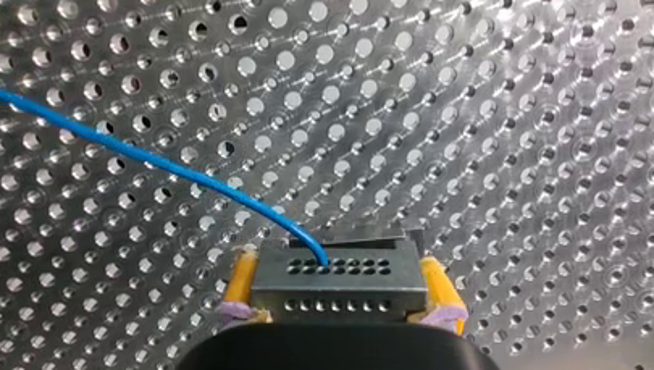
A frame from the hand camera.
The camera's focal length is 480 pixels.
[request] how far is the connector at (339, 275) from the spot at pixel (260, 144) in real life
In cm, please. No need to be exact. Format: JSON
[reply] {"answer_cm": 15}
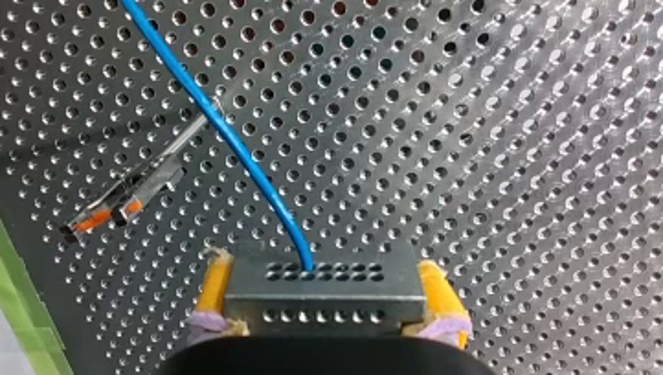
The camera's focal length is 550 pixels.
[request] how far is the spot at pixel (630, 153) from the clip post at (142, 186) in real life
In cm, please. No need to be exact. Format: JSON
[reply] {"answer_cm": 30}
